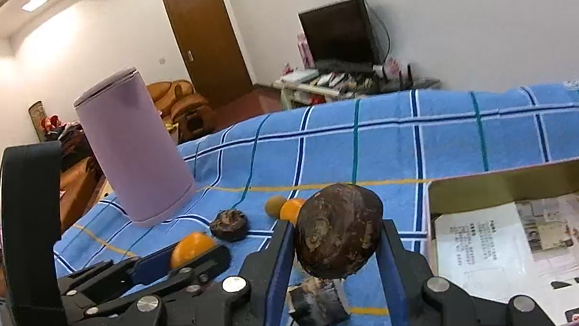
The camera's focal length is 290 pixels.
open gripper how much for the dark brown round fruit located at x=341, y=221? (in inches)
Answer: 1.3 inches.
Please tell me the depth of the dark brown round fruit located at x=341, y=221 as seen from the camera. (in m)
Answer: 0.112 meters.
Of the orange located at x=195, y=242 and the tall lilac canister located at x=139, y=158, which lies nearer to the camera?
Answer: The orange.
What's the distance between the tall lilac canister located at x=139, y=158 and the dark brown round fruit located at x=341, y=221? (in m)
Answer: 0.380 meters.
